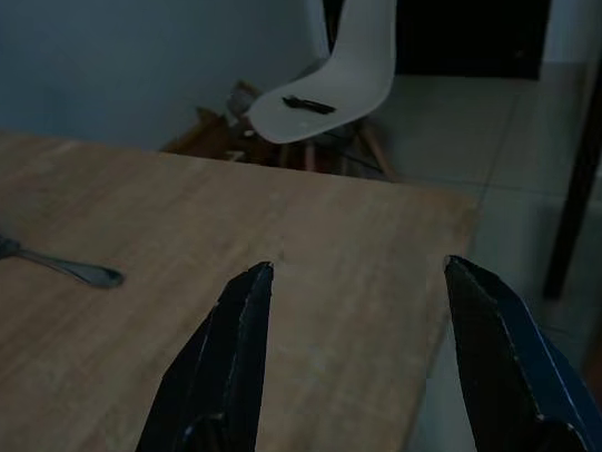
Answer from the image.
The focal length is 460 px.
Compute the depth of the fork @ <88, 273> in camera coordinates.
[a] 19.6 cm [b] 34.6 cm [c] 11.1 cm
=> [b]
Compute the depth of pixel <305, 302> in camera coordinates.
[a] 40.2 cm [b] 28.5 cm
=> [b]
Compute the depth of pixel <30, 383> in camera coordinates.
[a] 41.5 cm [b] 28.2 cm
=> [b]
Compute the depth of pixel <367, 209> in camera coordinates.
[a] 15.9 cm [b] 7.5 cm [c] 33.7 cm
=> [c]
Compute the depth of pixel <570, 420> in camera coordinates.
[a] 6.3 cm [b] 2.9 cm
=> [a]
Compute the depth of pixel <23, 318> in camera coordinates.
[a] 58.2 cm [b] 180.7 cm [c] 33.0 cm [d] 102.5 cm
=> [c]
